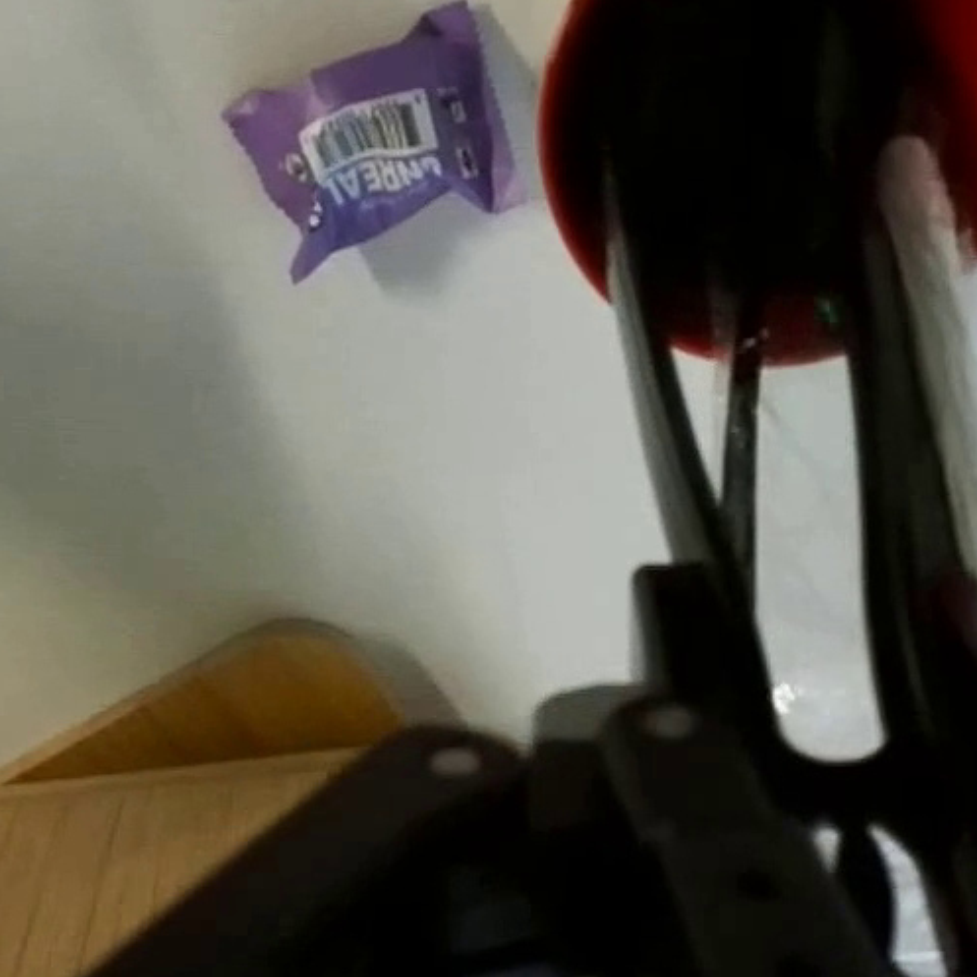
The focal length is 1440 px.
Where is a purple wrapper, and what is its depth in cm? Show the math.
Location: (378, 134)
Endpoints: (267, 190), (495, 99)
Size in the image = √((495 − 267)² + (190 − 99)²) = 245 px
Physical size ≈ 5.8 cm
Distance = focal length × physical size / size in the image = 1440 × 5.8 / 245 = 34.1 cm
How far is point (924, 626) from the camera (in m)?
0.165
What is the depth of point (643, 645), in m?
0.150
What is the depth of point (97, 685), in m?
0.412
